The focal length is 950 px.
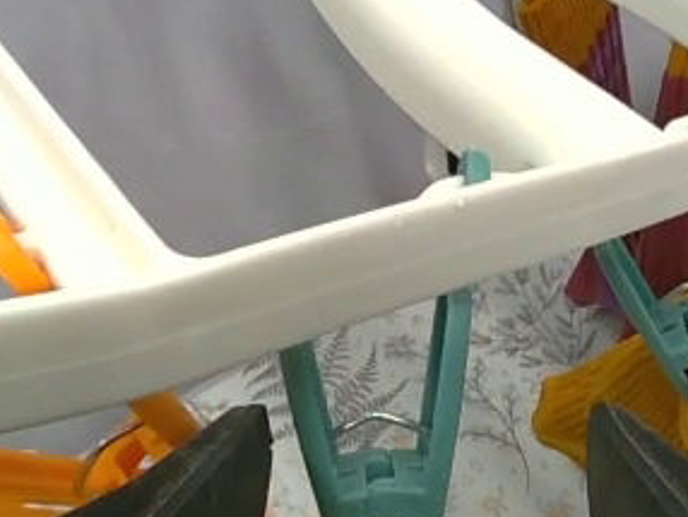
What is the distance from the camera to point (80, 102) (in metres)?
0.57

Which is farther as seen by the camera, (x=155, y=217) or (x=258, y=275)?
(x=155, y=217)

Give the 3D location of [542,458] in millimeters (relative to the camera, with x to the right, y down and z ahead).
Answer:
(125, 125, 579)

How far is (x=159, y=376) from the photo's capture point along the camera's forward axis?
0.341 ft

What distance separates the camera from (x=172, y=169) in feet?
2.03

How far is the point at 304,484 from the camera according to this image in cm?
61.6

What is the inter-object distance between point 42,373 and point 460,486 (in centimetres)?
51.4

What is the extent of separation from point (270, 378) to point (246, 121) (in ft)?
0.60

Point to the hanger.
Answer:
[388, 212]

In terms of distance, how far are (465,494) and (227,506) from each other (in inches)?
18.93

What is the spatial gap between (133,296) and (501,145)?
0.07 m

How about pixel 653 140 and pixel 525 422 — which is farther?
pixel 525 422

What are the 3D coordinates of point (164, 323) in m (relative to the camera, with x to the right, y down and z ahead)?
(-0.019, 0.007, 0.101)

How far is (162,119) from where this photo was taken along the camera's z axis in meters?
0.60

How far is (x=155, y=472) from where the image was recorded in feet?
0.37

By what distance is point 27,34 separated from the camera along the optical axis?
0.54 metres

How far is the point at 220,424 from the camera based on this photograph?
0.13m

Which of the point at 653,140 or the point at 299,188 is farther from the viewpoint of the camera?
the point at 299,188
